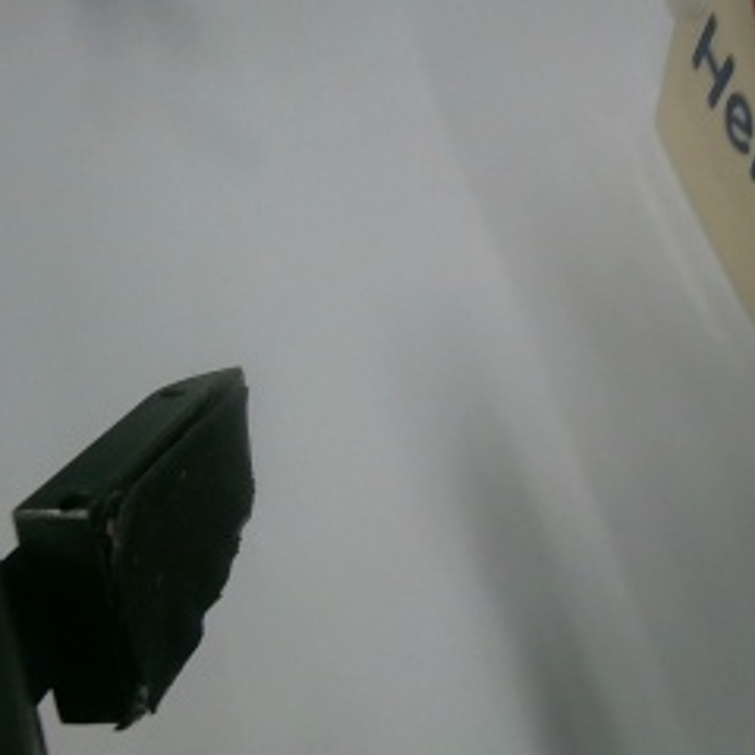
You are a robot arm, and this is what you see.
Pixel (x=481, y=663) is 0.0 cm above the table.
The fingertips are 8.9 cm off the table.
